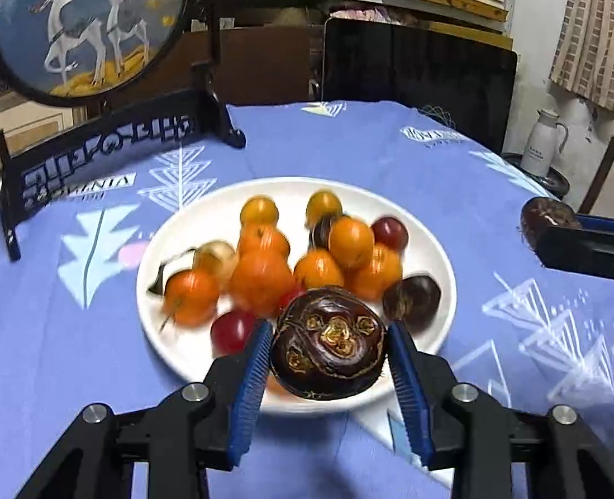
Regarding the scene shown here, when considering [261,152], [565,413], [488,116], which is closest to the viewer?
[565,413]

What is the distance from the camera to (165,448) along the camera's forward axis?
58 mm

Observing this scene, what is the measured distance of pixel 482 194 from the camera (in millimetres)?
436

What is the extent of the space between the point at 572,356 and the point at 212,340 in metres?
0.303

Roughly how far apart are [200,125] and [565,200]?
60.09 inches

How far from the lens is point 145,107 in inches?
17.18

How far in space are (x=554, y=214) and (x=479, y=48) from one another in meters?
1.511

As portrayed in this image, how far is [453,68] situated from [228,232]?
135.8 cm

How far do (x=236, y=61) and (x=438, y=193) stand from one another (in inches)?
38.71

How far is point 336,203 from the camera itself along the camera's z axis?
334 mm

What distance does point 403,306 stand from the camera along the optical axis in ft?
0.793

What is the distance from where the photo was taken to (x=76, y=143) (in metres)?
0.376

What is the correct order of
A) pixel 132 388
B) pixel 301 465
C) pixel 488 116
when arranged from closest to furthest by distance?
1. pixel 301 465
2. pixel 132 388
3. pixel 488 116

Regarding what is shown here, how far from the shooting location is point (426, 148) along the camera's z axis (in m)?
0.539

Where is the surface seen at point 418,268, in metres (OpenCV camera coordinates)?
(0.099, 0.017, 0.297)

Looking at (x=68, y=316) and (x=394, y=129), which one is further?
(x=394, y=129)

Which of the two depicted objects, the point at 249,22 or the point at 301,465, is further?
the point at 249,22

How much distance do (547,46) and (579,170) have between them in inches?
23.91

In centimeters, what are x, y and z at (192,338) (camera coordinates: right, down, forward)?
(-8.5, 6.6, 23.9)

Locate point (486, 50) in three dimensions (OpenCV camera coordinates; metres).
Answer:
(0.791, -0.892, 1.193)

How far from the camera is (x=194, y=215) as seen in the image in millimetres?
319

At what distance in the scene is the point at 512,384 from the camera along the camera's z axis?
21.9cm

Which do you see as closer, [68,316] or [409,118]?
[68,316]
